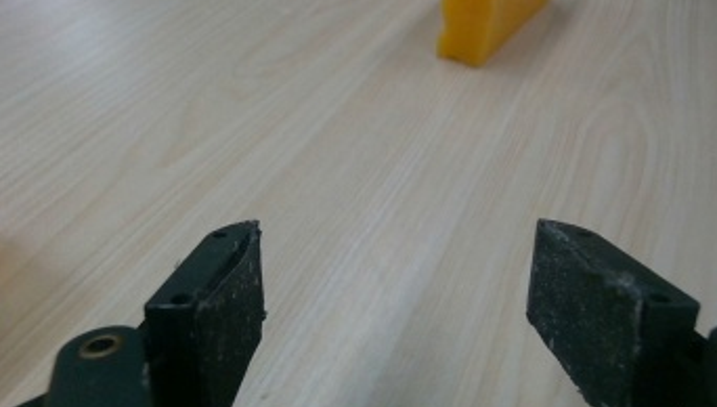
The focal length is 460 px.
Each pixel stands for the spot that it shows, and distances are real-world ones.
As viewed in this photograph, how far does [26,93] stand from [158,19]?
0.115 metres

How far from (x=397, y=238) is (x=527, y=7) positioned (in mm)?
211

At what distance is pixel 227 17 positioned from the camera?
0.352 m

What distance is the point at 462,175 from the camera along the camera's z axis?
8.30 inches

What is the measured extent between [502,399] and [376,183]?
10.6 centimetres

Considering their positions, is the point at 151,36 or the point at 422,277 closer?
the point at 422,277

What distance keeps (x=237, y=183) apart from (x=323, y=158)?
0.140ft

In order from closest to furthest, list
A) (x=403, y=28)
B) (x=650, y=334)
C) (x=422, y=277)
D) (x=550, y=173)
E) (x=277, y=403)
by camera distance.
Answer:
(x=650, y=334)
(x=277, y=403)
(x=422, y=277)
(x=550, y=173)
(x=403, y=28)

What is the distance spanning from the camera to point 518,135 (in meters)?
0.231

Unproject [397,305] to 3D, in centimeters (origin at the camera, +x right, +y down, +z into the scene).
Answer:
(1.4, 3.6, 16.2)

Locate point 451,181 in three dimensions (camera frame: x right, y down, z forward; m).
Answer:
(0.043, -0.010, 0.208)

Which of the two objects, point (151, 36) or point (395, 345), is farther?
point (151, 36)

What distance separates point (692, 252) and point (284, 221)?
163mm

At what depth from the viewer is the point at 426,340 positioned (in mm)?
151

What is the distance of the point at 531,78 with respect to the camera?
0.886 ft

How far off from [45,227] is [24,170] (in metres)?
0.046

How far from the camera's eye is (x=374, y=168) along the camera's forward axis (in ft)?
0.711

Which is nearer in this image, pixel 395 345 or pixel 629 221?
pixel 395 345

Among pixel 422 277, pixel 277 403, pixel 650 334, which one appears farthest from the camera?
pixel 422 277

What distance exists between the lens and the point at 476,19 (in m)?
0.261

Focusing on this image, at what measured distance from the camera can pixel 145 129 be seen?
0.250 meters

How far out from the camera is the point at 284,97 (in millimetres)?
267

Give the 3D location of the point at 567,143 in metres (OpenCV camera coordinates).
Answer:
(0.103, -0.029, 0.225)
